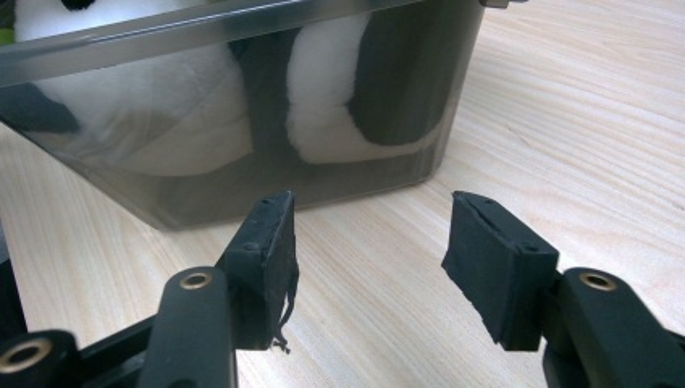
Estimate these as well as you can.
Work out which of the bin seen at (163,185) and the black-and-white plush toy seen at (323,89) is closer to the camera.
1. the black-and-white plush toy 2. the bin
1.
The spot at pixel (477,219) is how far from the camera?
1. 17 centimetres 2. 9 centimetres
2.
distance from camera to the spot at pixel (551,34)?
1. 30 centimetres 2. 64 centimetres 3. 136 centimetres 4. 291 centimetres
1.
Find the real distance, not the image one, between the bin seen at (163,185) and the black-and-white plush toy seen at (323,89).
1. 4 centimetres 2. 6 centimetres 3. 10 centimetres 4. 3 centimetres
3.
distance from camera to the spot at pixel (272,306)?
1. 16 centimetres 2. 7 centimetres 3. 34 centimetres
2.
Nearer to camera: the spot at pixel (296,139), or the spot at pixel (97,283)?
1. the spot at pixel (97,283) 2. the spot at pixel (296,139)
2.
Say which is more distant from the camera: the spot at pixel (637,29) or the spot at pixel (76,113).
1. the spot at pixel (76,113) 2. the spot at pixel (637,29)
2.
